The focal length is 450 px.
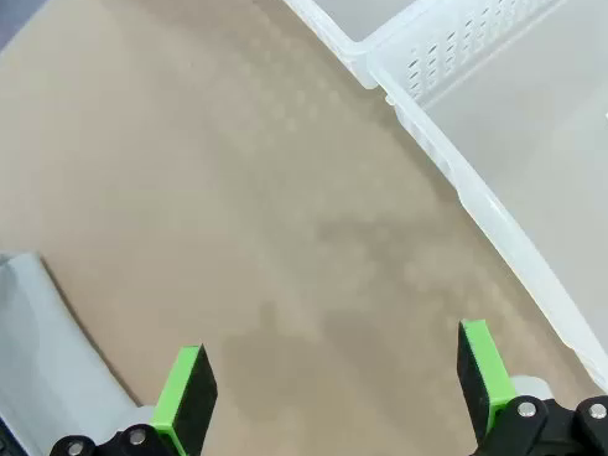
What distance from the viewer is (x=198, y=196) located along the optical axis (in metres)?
0.27

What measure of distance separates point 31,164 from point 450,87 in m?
0.30

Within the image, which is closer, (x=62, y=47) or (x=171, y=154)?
(x=171, y=154)

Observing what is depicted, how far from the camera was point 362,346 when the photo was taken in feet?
0.79

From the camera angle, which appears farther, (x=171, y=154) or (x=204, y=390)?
(x=171, y=154)

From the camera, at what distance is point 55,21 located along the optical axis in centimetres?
31.0

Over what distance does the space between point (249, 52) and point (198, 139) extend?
0.210 ft

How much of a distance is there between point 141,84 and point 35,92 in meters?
0.11

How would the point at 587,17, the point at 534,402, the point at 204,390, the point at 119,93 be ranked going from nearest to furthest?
the point at 534,402 → the point at 204,390 → the point at 587,17 → the point at 119,93

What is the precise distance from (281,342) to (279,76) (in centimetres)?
15.8

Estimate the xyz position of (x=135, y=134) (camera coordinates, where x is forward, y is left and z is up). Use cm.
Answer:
(28.2, 11.2, 6.2)

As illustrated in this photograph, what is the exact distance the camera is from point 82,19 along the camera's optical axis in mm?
303

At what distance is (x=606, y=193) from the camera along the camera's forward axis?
21.6 centimetres

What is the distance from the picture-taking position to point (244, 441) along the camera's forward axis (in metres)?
0.25

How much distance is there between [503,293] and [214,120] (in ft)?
0.65

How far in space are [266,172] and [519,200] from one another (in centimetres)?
14.4

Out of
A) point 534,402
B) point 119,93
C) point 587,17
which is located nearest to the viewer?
point 534,402

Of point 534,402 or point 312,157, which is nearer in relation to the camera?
point 534,402

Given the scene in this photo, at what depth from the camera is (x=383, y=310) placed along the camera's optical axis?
24.1cm

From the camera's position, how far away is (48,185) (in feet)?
0.97

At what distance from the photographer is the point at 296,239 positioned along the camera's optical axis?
0.832 ft

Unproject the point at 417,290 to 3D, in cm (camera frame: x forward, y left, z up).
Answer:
(23.8, -6.2, -3.4)

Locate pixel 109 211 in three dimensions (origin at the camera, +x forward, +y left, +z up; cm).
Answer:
(28.1, 13.0, 1.1)
